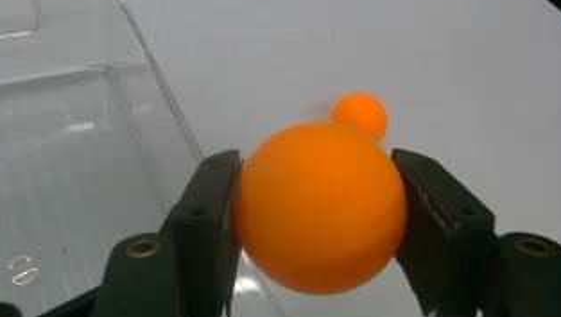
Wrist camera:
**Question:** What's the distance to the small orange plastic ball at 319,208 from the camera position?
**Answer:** 69 mm

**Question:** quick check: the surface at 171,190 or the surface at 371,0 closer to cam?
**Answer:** the surface at 171,190

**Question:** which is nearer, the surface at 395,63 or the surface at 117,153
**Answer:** the surface at 117,153

